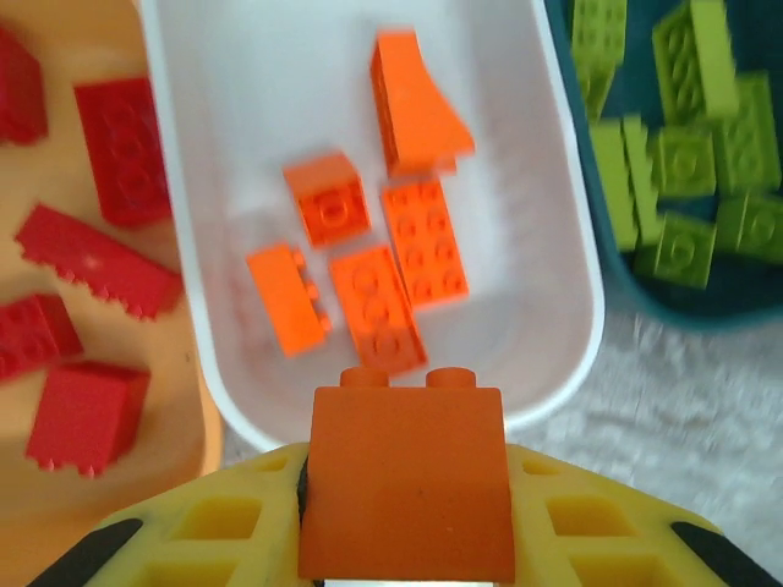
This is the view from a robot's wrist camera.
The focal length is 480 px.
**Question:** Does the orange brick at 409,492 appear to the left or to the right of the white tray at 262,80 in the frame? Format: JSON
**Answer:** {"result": "right"}

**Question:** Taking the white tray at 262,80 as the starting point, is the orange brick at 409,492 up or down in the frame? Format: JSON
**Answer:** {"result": "down"}

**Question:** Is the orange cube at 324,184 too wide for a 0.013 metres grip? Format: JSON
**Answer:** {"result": true}

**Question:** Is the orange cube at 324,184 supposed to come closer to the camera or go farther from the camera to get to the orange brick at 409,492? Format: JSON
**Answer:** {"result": "closer"}

